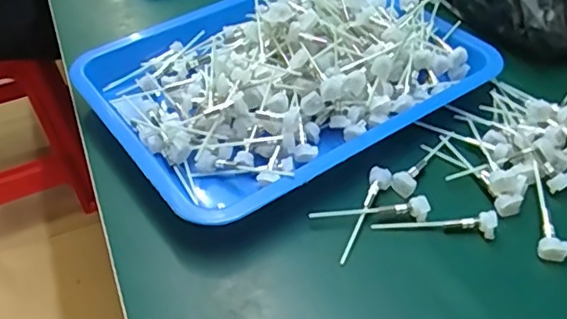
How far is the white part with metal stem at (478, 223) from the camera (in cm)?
41.8
